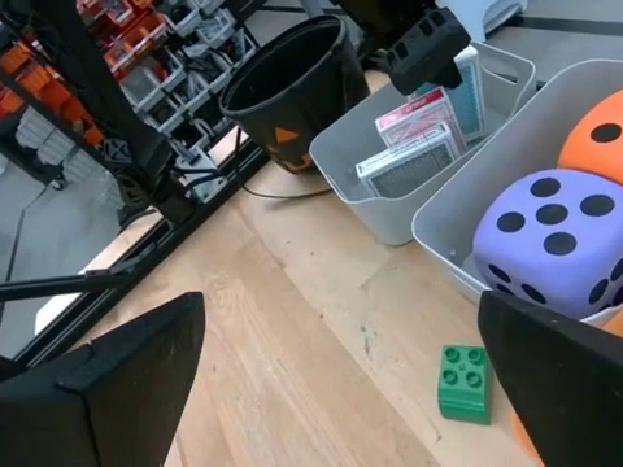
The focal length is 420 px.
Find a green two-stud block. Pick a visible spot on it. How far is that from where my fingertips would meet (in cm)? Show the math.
Where the fingertips would meet: pixel (341, 308), depth ~ 10.9 cm
Green two-stud block: pixel (464, 387), depth ~ 28.4 cm
Ahead = object depth - fingertip depth = 28.4 - 10.9 = 17.5 cm
Right of the fingertips ~ 10.0 cm
Down from the fingertips ~ 8.3 cm
Distance = sqrt(ahead**2 + right**2 + down**2) = sqrt(17.5**2 + 10.0**2 + 8.3**2) = 21.8 cm
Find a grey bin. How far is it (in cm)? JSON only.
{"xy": [348, 142], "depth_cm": 46.1}
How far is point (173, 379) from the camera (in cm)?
8.7
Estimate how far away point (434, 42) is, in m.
0.280
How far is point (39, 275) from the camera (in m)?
3.092
